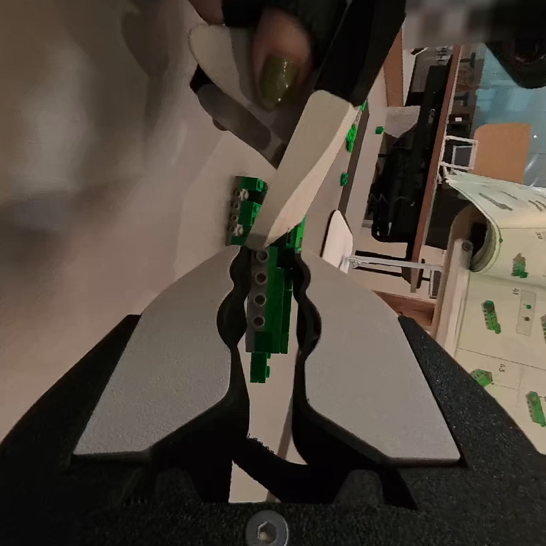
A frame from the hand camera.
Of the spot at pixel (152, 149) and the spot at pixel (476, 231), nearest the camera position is the spot at pixel (152, 149).
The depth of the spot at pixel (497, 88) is 4095 millimetres.
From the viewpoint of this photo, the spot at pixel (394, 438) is 65 millimetres away.
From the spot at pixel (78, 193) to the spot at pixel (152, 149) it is 46 millimetres.
